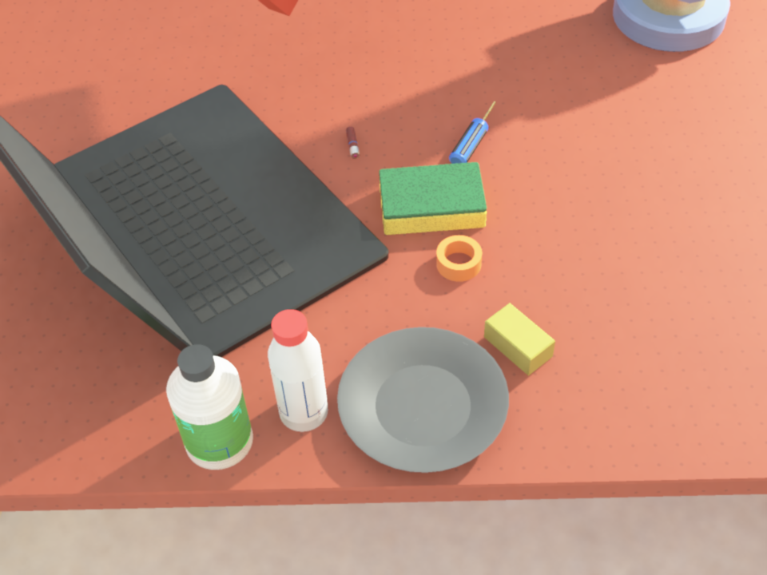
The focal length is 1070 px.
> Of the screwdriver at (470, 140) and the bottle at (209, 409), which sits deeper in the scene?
The screwdriver.
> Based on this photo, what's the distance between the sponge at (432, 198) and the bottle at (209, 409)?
14.4in.
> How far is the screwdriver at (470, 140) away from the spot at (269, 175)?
9.1in.
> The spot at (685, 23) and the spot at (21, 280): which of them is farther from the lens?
The spot at (685, 23).
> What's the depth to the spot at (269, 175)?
47.3in.
